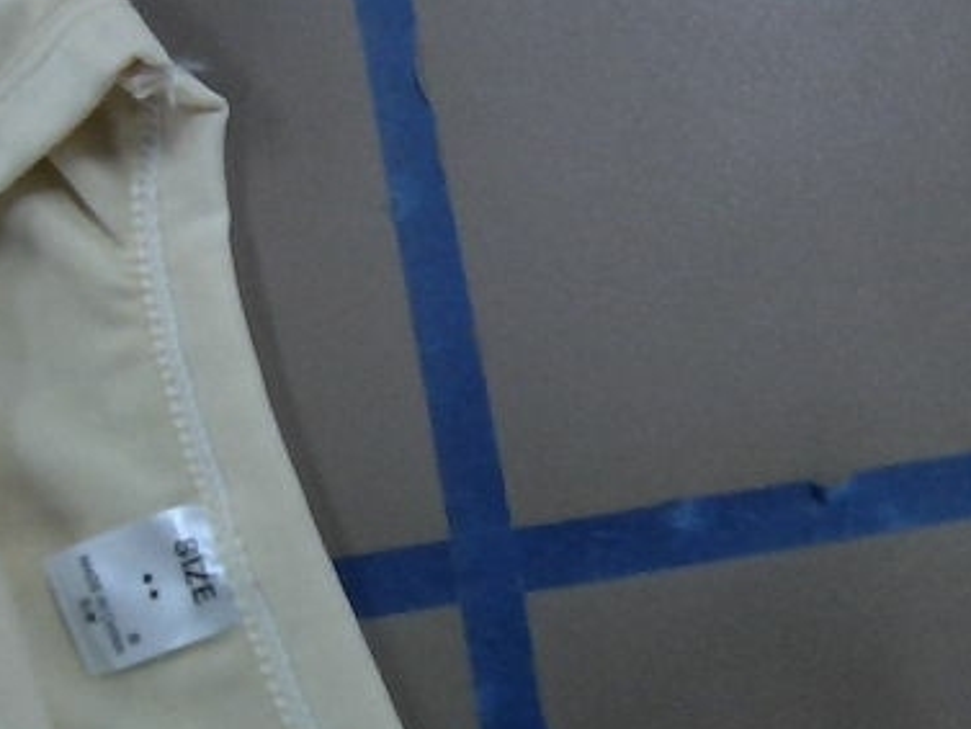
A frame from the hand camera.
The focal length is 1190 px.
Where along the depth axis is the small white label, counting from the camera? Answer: 18.4 centimetres
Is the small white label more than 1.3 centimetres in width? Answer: Yes
